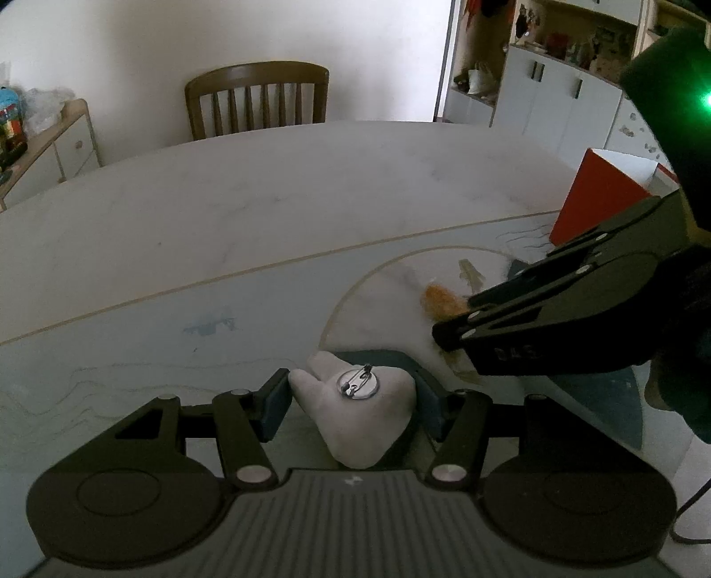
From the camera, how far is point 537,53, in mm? ~1581 mm
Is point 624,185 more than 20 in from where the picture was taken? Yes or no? No
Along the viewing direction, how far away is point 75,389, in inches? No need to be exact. ~6 in
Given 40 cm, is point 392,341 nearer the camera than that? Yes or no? Yes
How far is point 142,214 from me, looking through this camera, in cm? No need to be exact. ~28 cm
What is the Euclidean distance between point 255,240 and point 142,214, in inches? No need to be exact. ~5 in
